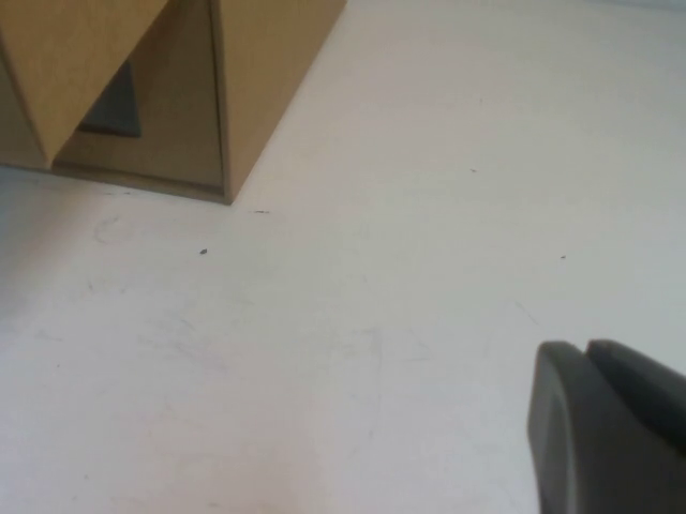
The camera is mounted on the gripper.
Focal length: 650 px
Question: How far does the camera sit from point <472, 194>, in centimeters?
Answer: About 39.7 cm from the camera.

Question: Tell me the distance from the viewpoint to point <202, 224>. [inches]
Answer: About 14.3 in from the camera.

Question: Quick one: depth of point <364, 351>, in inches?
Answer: Its depth is about 11.6 in.

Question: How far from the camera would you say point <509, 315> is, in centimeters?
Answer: 31.6 cm from the camera.

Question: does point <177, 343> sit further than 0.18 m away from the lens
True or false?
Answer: True.

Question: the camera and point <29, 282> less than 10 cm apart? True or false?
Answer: False.

